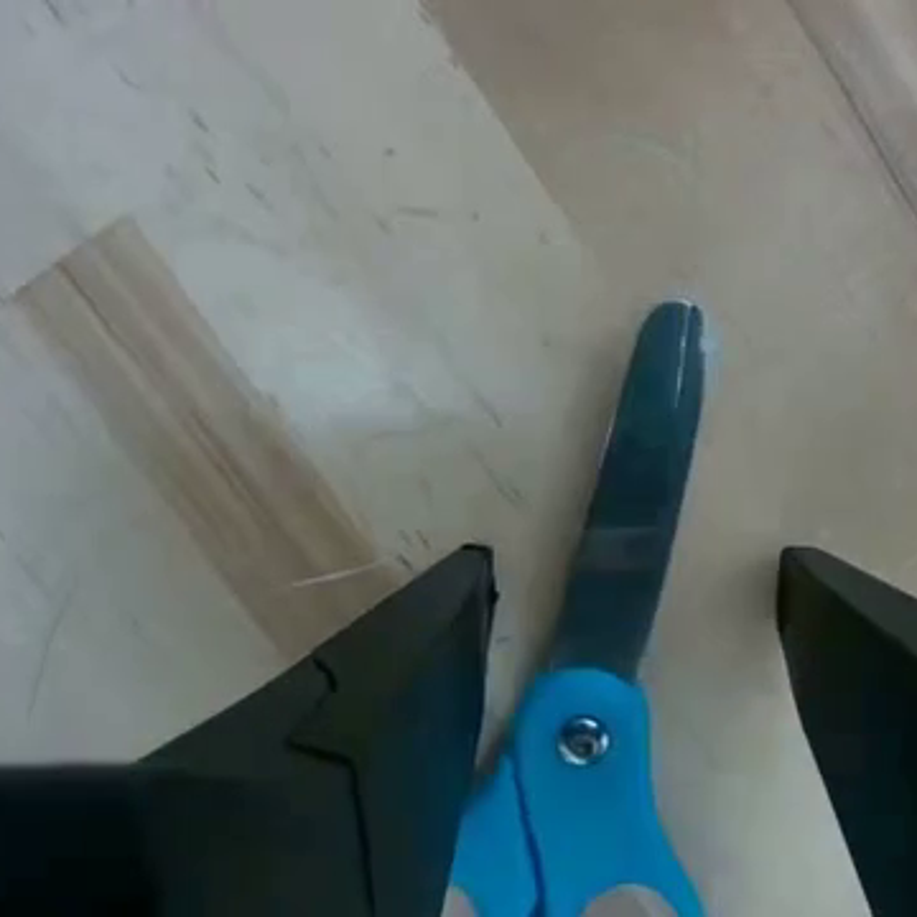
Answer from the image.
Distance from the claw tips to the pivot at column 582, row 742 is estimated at 2.1 centimeters.
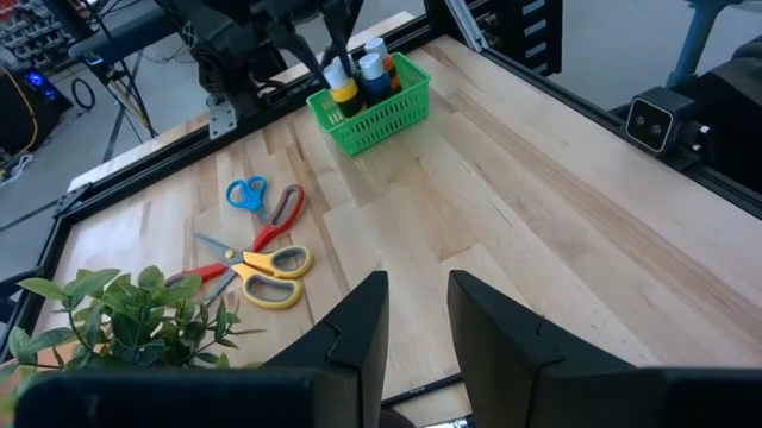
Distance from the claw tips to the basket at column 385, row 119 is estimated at 41.7 centimeters.
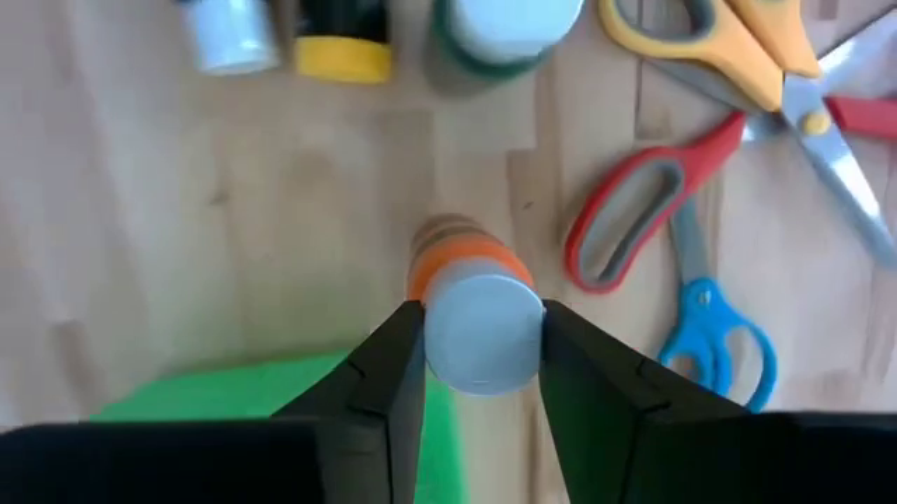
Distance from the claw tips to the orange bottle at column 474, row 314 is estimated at 1.5 centimeters.
